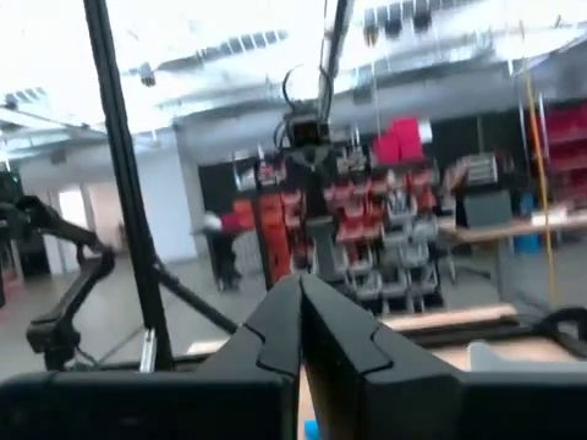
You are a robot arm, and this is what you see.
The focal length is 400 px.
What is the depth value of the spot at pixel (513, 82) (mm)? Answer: roughly 4553 mm
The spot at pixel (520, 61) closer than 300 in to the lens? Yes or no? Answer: yes
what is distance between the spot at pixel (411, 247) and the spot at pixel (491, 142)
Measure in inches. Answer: roughly 114.8 in
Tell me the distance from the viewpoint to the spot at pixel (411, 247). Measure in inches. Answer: roughly 93.1 in
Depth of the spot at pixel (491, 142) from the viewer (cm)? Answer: roughly 462.8 cm
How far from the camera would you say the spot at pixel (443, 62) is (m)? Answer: roughly 4.508 m
